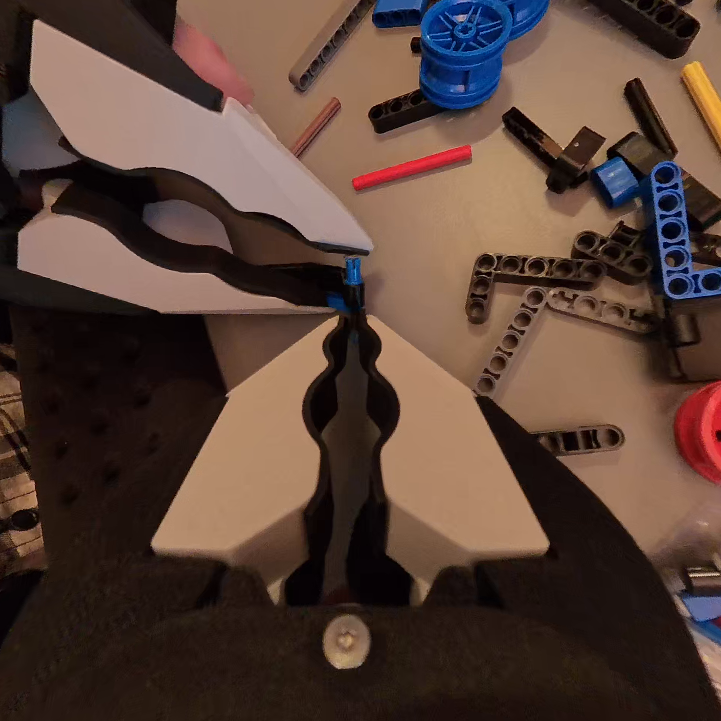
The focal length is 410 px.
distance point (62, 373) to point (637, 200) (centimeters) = 24
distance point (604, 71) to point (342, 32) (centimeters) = 11
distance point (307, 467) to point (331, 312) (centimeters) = 9
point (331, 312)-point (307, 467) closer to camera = point (307, 467)
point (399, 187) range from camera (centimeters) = 17
